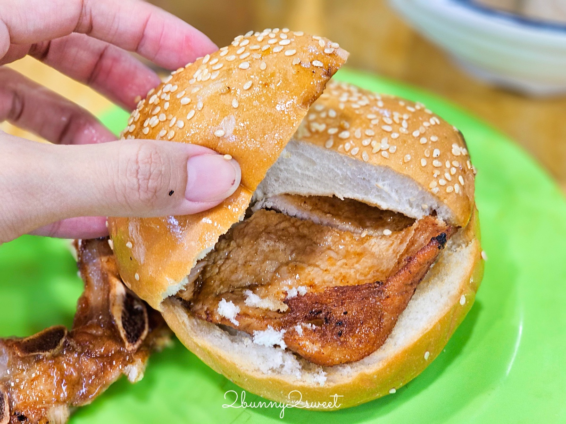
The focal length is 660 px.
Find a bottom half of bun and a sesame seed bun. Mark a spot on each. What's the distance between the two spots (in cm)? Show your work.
Bottom half of bun: pixel (358, 375), depth ≈ 18.0 cm
Sesame seed bun: pixel (316, 166), depth ≈ 19.9 cm
Gap across the image ≈ 6.0 cm
Depth gap = 19.9 - 18.0 = 1.9 cm
Straight-line distance = √(gap across the image² + depth gap²) = √(6.0² + 1.9²) = 6.3 cm
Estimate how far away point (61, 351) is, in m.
0.198
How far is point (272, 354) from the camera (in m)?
0.187
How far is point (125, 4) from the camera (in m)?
0.214
